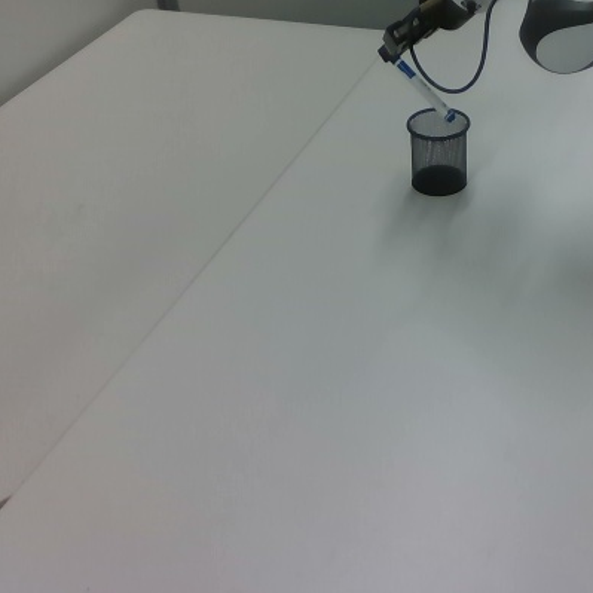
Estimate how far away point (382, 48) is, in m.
1.235
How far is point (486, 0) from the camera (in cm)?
108.0
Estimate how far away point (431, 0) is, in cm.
111.9
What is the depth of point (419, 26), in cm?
114.9
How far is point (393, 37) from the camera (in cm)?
115.9
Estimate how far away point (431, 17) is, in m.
1.132
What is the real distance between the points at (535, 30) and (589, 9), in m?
0.064
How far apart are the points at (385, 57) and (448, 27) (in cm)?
12.6
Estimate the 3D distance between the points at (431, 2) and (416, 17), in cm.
3.4
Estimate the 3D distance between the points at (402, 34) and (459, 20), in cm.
7.7
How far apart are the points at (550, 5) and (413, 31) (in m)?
0.223
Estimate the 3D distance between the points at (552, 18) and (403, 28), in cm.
22.9
